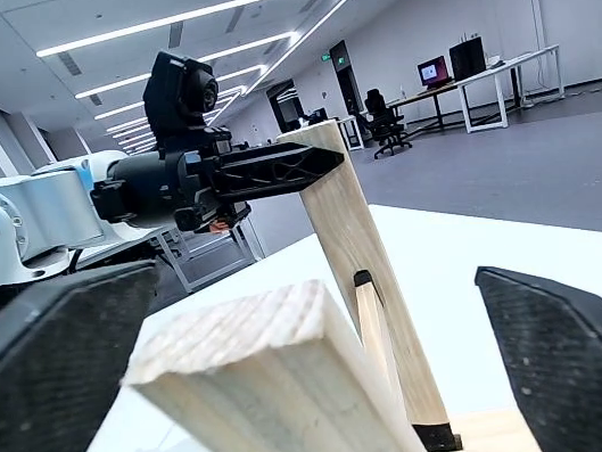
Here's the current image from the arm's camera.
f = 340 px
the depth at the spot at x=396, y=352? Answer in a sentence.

The spot at x=396, y=352 sits about 195 mm away.

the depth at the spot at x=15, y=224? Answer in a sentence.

The spot at x=15, y=224 sits about 258 mm away.

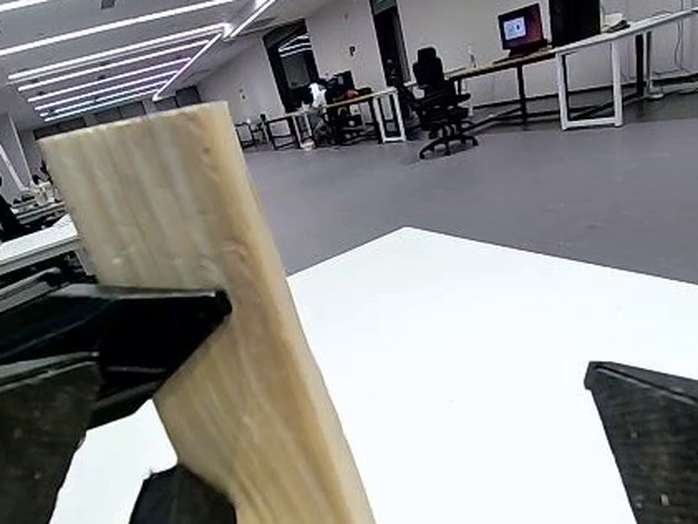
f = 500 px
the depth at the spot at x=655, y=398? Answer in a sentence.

The spot at x=655, y=398 sits about 74 mm away.

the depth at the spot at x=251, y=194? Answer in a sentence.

The spot at x=251, y=194 sits about 107 mm away.

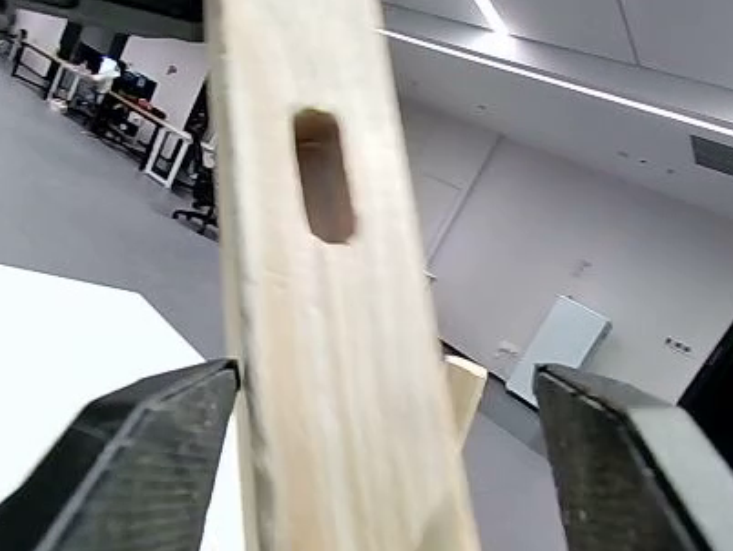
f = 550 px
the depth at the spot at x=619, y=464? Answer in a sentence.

The spot at x=619, y=464 sits about 66 mm away.

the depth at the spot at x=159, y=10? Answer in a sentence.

The spot at x=159, y=10 sits about 162 mm away.

